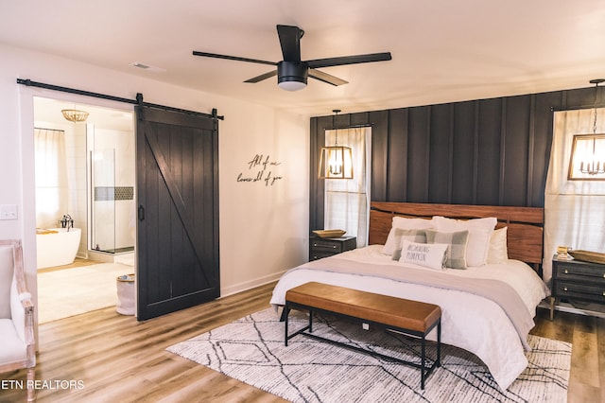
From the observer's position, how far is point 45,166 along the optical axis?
7.17m

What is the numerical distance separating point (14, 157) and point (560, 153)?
5482 millimetres

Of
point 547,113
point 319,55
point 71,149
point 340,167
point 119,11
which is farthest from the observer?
point 71,149

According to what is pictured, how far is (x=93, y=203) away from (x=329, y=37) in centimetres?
624

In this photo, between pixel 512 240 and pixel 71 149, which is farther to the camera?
pixel 71 149

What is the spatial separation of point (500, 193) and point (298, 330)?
3.01 m

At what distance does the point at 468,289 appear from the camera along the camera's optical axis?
318 cm

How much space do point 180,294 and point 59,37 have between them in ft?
9.27

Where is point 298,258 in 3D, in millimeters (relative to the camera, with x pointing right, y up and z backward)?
(-70, -947, -6508)

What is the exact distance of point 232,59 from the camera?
106 inches

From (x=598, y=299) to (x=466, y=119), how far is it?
2477mm

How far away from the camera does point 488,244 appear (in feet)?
14.2

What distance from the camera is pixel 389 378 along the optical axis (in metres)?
2.95

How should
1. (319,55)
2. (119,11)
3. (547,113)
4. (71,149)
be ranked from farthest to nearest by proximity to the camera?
(71,149) > (547,113) > (319,55) > (119,11)

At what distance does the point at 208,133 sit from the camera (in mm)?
4805

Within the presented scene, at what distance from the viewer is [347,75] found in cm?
404

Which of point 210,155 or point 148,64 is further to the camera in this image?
point 210,155

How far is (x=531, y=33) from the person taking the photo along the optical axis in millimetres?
2881

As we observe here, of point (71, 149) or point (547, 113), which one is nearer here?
point (547, 113)

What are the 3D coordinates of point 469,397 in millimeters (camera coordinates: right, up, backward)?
(1149, -1351, -2705)

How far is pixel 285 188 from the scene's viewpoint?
240 inches

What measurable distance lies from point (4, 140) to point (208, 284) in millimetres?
2590

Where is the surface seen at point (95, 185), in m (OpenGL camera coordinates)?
(-3.91, 0.30, -7.45)
